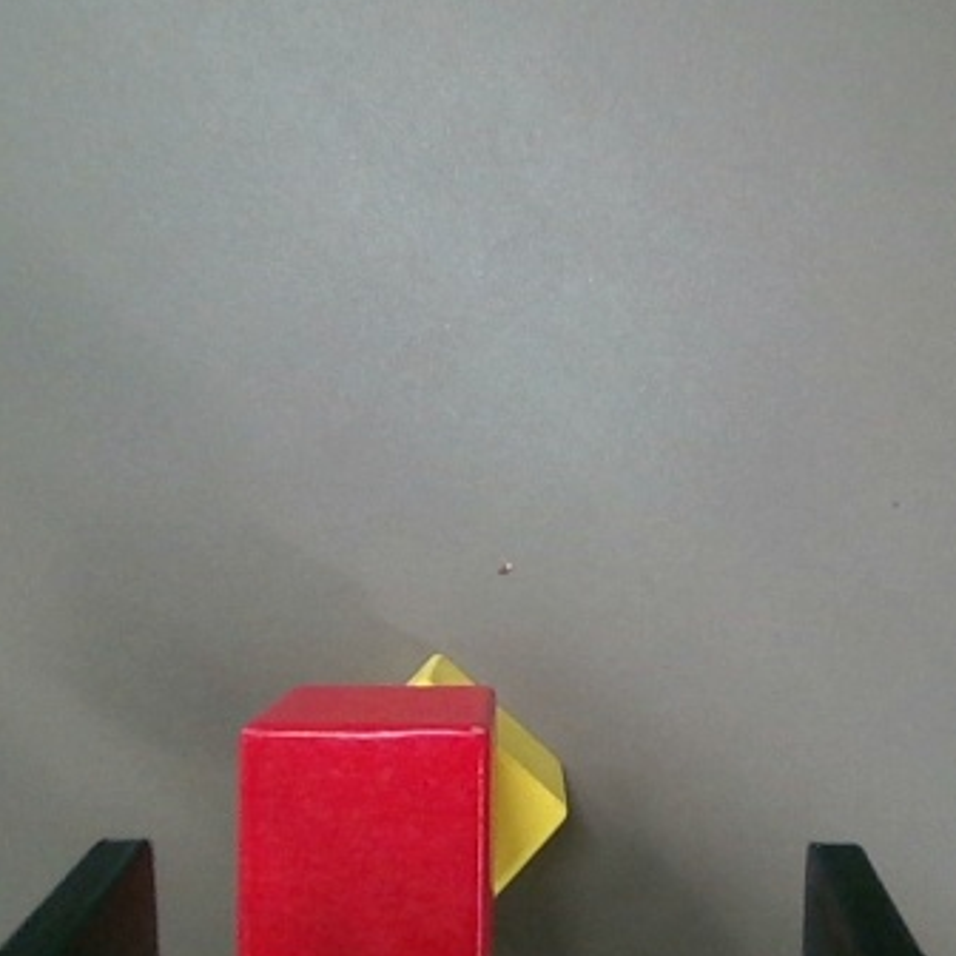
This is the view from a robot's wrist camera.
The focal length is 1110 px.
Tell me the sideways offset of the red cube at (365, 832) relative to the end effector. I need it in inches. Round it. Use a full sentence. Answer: To be in line with the red cube at (365, 832), the fingertips should slide 1in to the left.
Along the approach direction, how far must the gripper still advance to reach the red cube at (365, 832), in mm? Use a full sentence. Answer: The forward offset of the red cube at (365, 832) from the gripper's fingertips along the approach axis is 47mm.
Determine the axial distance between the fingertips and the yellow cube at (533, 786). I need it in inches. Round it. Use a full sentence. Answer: The axial distance from the jaws to the yellow cube at (533, 786) is 4in.
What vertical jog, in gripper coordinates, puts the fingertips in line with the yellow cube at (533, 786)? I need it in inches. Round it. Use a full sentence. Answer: For the arm to point straight at the yellow cube at (533, 786), its up/down shift in the gripper's frame is 1in down.
